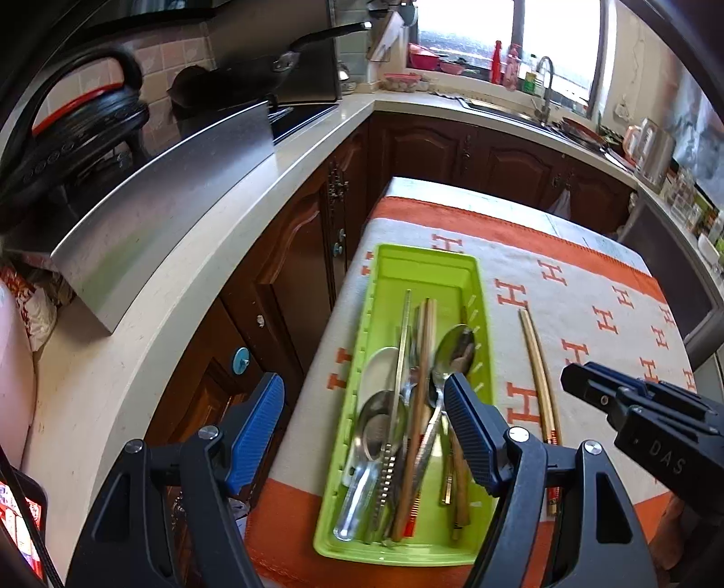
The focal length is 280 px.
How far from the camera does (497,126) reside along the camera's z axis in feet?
2.262

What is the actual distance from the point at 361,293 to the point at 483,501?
9.74 inches

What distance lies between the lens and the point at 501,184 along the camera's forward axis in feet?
2.780

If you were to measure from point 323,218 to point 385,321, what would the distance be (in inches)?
14.45

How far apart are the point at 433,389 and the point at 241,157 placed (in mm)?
353

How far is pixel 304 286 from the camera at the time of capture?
1.809ft

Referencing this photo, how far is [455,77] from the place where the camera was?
954 mm

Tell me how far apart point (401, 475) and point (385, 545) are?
63mm

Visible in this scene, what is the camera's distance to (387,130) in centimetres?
80.7

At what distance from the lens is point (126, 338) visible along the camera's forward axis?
162 mm

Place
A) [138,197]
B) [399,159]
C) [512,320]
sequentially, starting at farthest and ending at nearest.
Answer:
[399,159], [512,320], [138,197]

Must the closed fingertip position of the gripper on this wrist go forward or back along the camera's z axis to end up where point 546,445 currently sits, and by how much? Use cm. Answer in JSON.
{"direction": "back", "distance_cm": 6.5}

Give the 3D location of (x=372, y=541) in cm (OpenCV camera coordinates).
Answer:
(0.9, 18.2, 15.9)

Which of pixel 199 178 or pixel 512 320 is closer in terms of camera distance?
pixel 199 178

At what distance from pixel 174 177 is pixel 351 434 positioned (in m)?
0.283

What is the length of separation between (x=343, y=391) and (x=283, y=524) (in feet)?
0.442

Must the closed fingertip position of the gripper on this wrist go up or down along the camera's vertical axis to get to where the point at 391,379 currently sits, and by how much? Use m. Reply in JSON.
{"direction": "down", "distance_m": 0.027}

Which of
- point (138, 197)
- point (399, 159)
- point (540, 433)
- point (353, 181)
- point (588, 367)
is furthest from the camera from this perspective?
point (399, 159)

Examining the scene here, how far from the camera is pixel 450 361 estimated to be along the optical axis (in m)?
0.235

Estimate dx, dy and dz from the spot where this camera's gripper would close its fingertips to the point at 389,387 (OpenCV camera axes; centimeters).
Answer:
(2.5, 3.4, 9.9)

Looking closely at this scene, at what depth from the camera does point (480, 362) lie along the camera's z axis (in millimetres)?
232

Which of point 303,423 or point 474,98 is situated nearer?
point 303,423

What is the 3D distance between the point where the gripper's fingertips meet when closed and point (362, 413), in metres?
0.099

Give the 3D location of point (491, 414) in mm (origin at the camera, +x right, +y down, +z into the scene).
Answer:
(45, 37, 84)

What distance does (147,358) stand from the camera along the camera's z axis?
0.516 feet

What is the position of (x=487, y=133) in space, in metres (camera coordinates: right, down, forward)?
(0.421, -0.575, 0.722)

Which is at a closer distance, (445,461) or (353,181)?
(445,461)
